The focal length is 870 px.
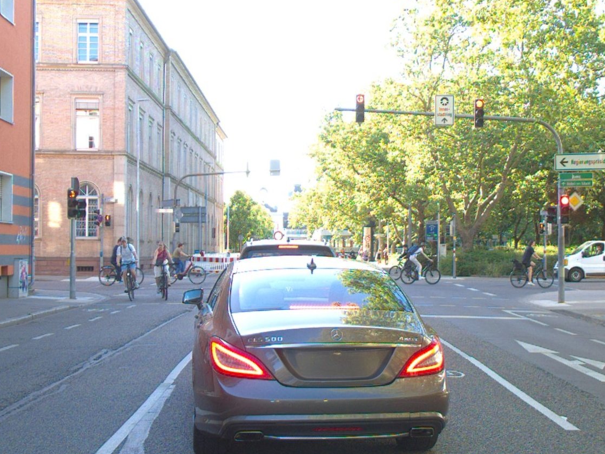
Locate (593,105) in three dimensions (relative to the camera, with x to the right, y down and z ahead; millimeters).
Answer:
(15855, -6296, 47272)

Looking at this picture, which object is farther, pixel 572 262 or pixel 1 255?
pixel 572 262

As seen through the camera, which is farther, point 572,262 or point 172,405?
point 572,262

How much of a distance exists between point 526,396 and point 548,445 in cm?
229

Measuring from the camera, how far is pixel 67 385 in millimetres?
10209

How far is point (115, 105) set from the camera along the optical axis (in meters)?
44.5

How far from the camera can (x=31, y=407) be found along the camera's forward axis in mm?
8661

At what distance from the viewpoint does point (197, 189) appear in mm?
72699

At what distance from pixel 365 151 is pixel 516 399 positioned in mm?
58528

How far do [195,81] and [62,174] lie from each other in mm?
23673

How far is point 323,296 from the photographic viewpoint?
5.73 meters

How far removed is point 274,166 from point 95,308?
26113 millimetres

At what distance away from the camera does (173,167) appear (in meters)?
59.6

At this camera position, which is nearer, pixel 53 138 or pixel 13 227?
pixel 13 227

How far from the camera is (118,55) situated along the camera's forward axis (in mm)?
44542

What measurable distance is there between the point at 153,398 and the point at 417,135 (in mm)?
39707

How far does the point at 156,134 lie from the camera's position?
54.2 metres

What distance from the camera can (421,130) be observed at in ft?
174

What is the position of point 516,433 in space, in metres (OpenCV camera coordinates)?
(1.83, 1.68, 7.39)

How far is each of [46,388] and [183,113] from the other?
5571cm

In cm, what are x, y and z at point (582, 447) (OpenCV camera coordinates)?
(222, 167, 686)

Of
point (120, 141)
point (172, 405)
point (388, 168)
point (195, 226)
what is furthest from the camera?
point (195, 226)

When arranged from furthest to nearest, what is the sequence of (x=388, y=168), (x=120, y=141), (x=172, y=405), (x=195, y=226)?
(x=195, y=226), (x=388, y=168), (x=120, y=141), (x=172, y=405)
